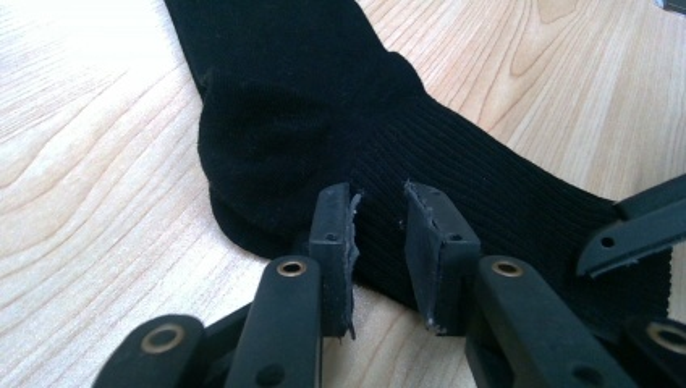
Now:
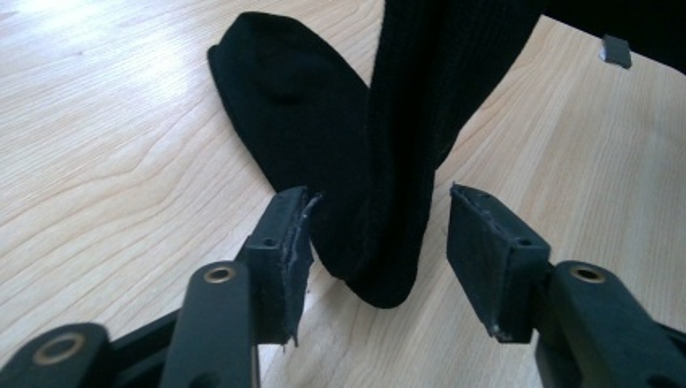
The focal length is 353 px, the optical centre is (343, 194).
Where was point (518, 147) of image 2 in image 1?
[567, 130]
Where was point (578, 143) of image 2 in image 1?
[642, 121]
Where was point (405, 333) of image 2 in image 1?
out of view
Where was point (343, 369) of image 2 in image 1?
out of view
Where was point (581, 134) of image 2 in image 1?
[645, 109]
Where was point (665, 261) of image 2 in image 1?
out of view
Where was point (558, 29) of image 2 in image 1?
out of view
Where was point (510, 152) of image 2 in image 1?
[557, 137]
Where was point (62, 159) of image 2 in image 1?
out of view
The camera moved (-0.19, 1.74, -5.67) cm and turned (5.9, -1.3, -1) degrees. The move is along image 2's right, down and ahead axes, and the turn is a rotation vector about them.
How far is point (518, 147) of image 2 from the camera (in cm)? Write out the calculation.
Same point in image 1: (567, 130)
Lens distortion: small
Without the rotation = (567, 130) rotated by (-5.9, 1.3, 1) degrees = (576, 170)
Disparity in x = 576 - 518 = 58 px
Pixels from centre = 576 - 343 = 233 px
Depth = (focal length · move right - pixels from centre · move ahead) / disparity = (353 · (-0.19) - 233 · (-5.67)) / 58 = (-67.07 - (-1321.11)) / 58 = 1254.04 / 58 = 21.6 cm
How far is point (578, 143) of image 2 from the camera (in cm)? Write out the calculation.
Same point in image 1: (642, 121)
Lens distortion: small
Without the rotation = (642, 121) rotated by (-5.9, 1.3, 1) degrees = (652, 162)
Disparity in x = 652 - 578 = 74 px
Pixels from centre = 652 - 343 = 309 px
Depth = (focal length · move right - pixels from centre · move ahead) / disparity = (353 · (-0.19) - 309 · (-5.67)) / 74 = (-67.07 - (-1752.03)) / 74 = 1684.96 / 74 = 22.8 cm
